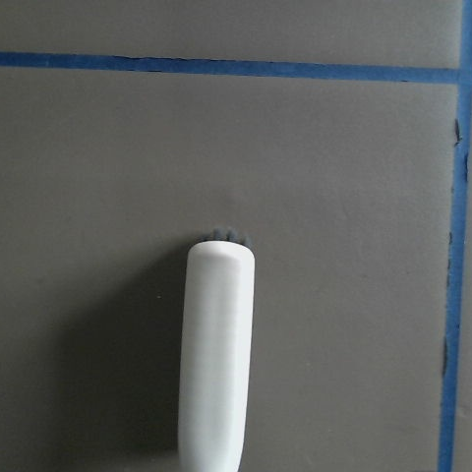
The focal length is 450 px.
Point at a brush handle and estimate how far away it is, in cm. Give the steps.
Location: (220, 265)
Edges: (181, 355), (248, 359)
Apparent size = √((248 - 181)² + (359 - 355)²) = 67 px
Physical size ≈ 4.1 cm
Distance from the camera = focal length · physical size / apparent size = 450 · 4.1 / 67 = 27.5 cm
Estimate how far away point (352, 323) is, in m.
0.32
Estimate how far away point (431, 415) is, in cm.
31.6
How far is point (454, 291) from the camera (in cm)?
31.3
